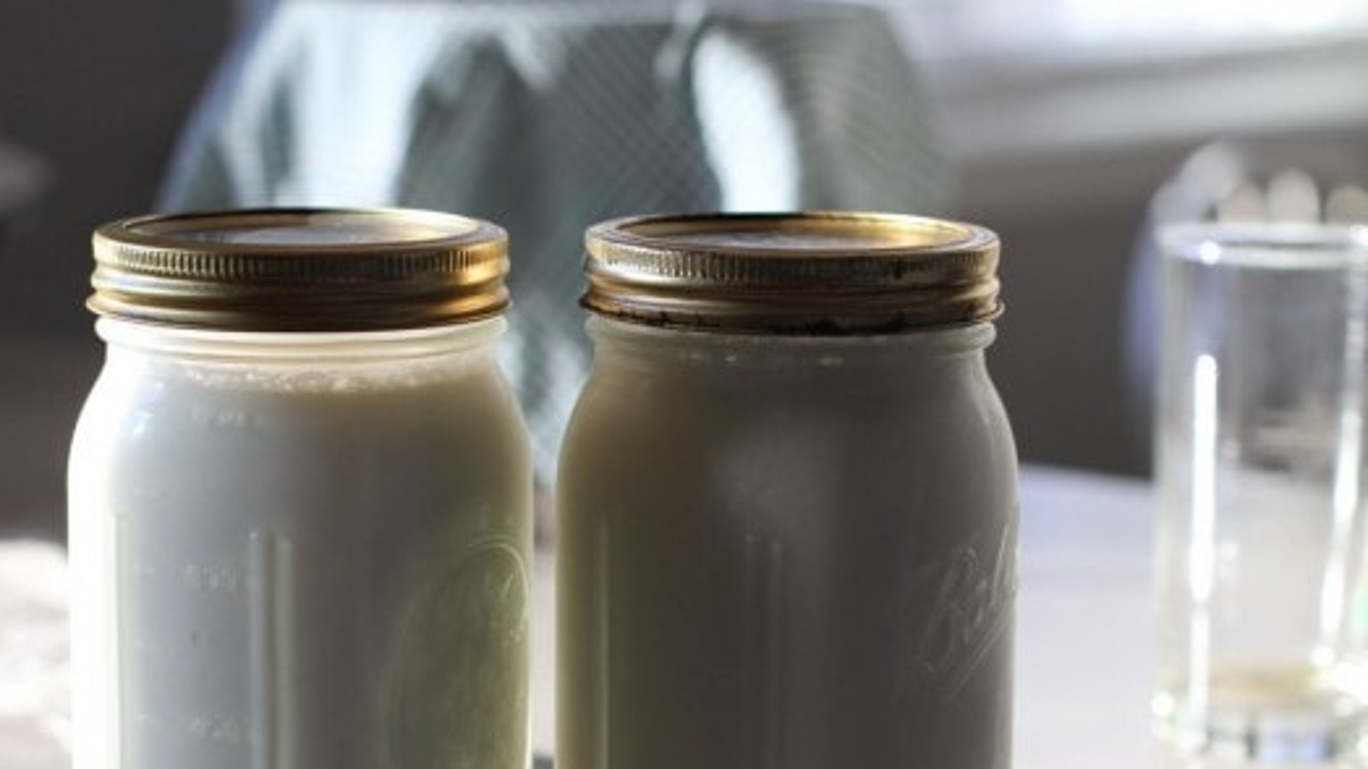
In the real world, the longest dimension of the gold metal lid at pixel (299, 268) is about 9 centimetres.
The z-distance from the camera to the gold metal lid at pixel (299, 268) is 90 centimetres.
